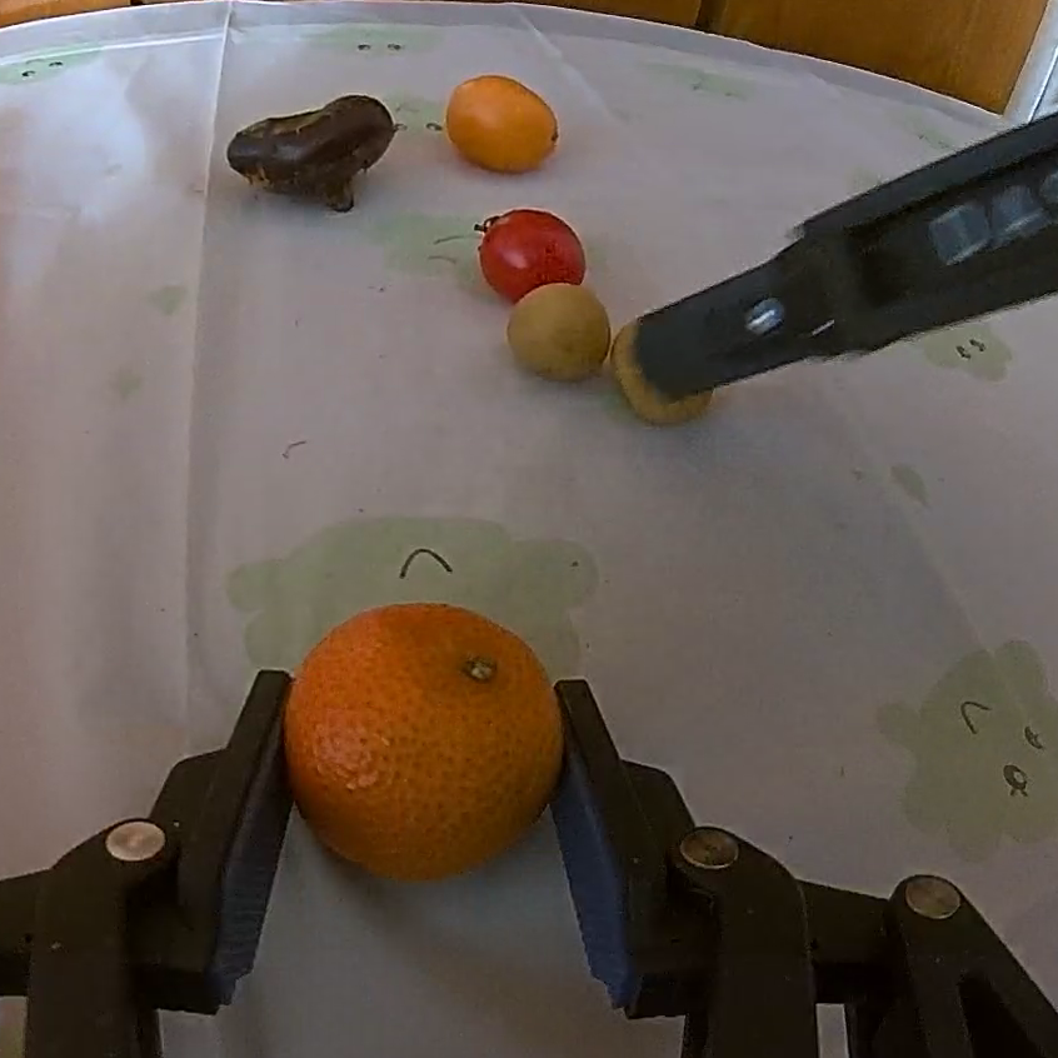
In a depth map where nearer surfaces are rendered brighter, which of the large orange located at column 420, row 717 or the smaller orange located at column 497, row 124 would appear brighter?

the large orange

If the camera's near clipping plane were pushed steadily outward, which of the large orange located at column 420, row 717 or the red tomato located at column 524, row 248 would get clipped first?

the large orange

